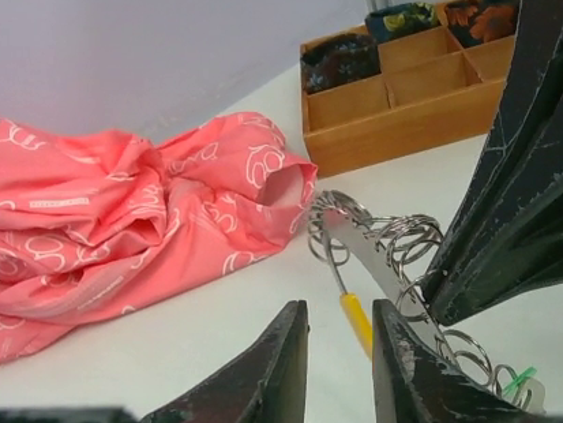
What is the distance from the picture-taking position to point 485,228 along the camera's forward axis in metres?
0.138

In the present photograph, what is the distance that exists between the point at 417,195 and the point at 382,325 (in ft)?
1.114

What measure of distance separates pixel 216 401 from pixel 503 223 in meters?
0.088

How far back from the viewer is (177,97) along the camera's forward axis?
713 millimetres

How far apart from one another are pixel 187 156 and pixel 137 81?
6.11 inches

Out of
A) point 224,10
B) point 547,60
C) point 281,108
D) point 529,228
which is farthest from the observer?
point 224,10

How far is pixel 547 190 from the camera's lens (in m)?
0.119

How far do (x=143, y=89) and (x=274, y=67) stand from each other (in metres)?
0.201

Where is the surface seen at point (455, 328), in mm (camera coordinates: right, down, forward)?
(109, 73, 320)

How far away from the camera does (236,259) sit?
44.0cm

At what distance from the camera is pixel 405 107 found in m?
0.467

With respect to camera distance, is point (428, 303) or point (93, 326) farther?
point (93, 326)

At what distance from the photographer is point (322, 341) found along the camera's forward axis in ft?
1.154

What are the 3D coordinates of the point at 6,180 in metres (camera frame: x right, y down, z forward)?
(-0.215, -0.023, 0.448)

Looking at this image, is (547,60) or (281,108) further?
(281,108)

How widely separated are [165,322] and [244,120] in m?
0.236

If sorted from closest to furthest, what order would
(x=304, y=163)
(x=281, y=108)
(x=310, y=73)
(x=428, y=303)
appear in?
(x=428, y=303), (x=304, y=163), (x=310, y=73), (x=281, y=108)

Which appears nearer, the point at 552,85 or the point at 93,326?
the point at 552,85

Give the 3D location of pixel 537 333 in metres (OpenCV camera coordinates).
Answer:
(0.152, 0.072, 0.297)

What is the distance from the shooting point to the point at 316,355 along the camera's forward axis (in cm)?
34.5

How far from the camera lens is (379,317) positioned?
124 millimetres

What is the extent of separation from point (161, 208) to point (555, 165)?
1.258 ft

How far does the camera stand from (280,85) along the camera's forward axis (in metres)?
0.739
